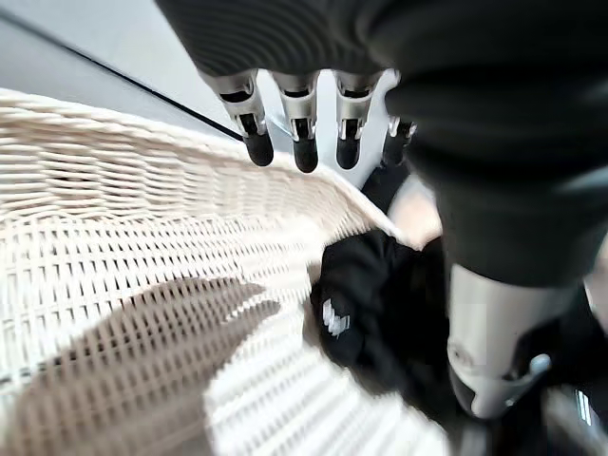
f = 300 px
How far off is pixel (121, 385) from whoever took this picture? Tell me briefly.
The distance from the camera to pixel (121, 385) is 148mm.

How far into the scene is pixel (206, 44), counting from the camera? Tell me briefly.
The distance between the lens and pixel (206, 44) is 73mm.

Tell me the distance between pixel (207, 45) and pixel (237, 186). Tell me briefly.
Going straight from pixel (207, 45) to pixel (237, 186) covers 205mm.

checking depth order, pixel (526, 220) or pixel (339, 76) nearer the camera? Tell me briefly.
Out of pixel (526, 220) and pixel (339, 76), closest to the camera is pixel (526, 220).

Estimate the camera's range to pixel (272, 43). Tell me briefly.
Pixel (272, 43) sits 68mm from the camera.

